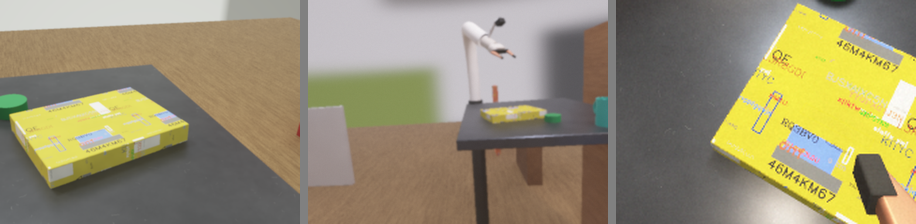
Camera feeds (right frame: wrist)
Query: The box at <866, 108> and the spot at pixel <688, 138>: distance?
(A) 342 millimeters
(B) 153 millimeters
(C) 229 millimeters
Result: (B) 153 millimeters
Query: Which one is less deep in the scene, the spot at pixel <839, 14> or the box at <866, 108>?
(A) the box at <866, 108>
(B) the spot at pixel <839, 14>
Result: (A) the box at <866, 108>
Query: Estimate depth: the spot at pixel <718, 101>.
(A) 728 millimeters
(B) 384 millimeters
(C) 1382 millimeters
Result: (B) 384 millimeters
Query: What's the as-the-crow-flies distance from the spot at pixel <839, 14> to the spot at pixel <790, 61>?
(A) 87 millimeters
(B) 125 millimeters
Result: (A) 87 millimeters
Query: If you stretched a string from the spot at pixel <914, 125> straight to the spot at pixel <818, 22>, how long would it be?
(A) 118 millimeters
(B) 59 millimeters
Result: (A) 118 millimeters
